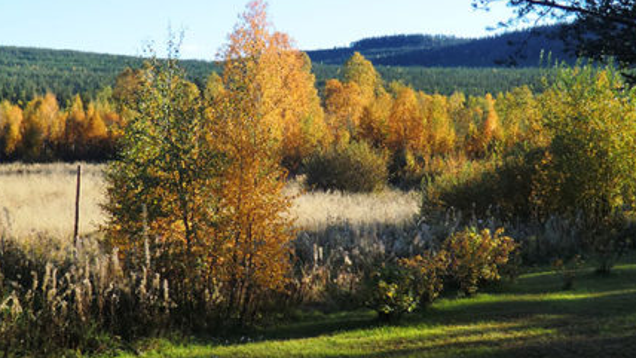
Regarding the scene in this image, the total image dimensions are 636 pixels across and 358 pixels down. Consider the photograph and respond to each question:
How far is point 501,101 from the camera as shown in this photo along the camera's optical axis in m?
61.4

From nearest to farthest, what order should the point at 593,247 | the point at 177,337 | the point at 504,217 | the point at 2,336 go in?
the point at 2,336
the point at 177,337
the point at 593,247
the point at 504,217

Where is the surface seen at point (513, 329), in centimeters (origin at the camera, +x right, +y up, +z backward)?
(278, -214, -942)

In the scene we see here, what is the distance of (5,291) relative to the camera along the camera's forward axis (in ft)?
32.4

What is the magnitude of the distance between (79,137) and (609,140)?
5684cm

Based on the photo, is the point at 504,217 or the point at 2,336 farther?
the point at 504,217

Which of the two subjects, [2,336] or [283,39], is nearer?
[2,336]

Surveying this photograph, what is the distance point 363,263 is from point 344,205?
27.5 ft

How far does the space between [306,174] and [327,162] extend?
1205mm

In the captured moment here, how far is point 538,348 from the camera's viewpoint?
831 cm

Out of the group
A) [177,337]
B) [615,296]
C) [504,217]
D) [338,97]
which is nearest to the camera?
[177,337]

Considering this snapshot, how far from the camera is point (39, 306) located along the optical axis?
386 inches

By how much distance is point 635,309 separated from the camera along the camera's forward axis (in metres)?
10.4

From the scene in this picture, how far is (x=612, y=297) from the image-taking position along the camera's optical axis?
1122 centimetres

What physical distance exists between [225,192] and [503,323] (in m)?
4.57

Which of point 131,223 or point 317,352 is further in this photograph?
point 131,223

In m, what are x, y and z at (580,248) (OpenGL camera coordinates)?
(6.45, -1.71, -16.20)

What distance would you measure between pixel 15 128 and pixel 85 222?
48845mm

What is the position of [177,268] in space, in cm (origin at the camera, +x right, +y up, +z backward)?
(-214, -136, -990)

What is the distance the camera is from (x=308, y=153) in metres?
34.8

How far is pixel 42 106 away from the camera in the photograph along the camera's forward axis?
6758 centimetres

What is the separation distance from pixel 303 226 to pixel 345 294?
5.99m

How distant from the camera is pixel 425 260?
37.0 feet
